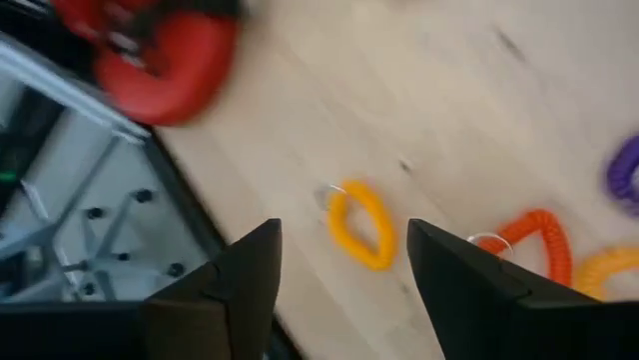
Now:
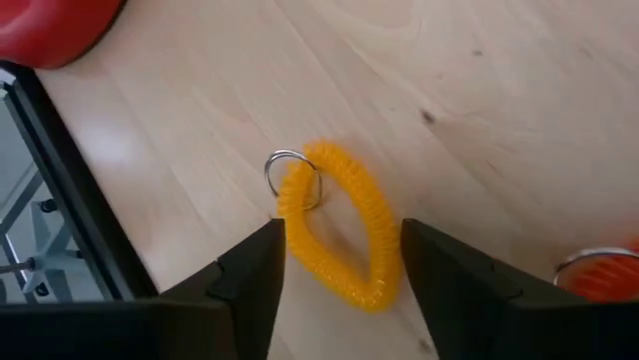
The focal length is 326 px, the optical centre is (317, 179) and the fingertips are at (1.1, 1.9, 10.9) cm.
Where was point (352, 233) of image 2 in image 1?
[369, 230]
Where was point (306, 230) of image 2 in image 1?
[342, 229]
